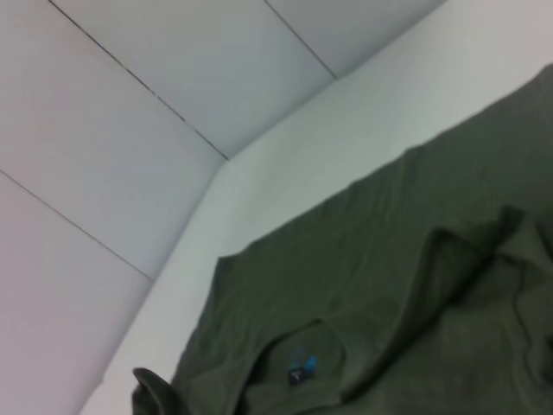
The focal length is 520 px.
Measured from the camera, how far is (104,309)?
964 mm

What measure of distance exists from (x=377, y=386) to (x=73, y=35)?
101.1cm

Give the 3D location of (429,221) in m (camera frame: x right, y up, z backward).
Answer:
(0.136, -0.011, -0.484)

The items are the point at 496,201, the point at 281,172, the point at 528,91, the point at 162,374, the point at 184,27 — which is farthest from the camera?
the point at 184,27

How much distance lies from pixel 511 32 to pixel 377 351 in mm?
422

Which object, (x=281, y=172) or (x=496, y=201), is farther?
(x=281, y=172)

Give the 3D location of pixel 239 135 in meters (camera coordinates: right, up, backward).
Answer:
(-0.097, 0.173, -1.212)

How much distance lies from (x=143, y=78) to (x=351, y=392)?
946 mm

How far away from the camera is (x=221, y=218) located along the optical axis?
0.99m

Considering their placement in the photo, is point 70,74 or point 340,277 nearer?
point 340,277

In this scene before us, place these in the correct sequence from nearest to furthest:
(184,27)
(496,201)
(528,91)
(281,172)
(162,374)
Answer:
(496,201) < (528,91) < (162,374) < (281,172) < (184,27)

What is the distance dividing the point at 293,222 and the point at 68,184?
514mm

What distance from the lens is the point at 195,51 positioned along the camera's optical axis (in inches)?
42.51

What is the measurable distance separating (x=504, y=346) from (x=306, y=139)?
63.7 centimetres

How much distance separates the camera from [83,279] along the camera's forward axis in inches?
37.68

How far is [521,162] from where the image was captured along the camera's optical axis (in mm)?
442

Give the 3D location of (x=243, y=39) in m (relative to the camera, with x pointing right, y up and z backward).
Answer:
(-0.075, 0.333, -1.028)

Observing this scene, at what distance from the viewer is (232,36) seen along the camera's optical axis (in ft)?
3.39

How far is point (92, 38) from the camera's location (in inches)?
44.36

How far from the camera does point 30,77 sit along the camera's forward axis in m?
1.03

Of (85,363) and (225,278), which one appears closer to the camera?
(225,278)

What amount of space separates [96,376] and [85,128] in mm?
485

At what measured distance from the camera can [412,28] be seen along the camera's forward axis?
2.942ft
